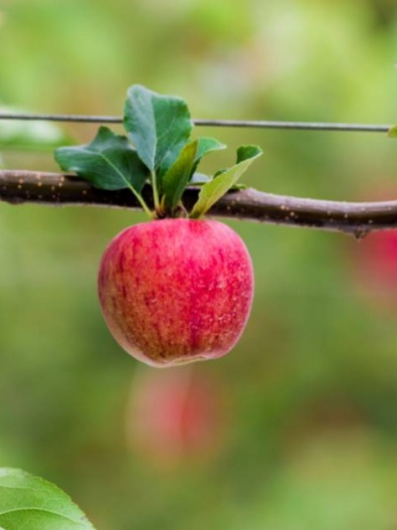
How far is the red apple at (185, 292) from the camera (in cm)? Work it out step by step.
Opposite edges: (97, 292), (254, 292)
Real size ≈ 7.0 cm
Size in the image = 254 - 97 = 157 px
Focal length ≈ 4930 px
Depth = focal length × real size / size in the image = 4930 × 7.0 / 157 = 219.8 cm
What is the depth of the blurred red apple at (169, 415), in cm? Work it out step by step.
Opposite edges: (173, 368), (173, 464)
Real size ≈ 9.5 cm
Size in the image = 464 - 368 = 96 px
Depth = focal length × real size / size in the image = 4930 × 9.5 / 96 = 487.9 cm
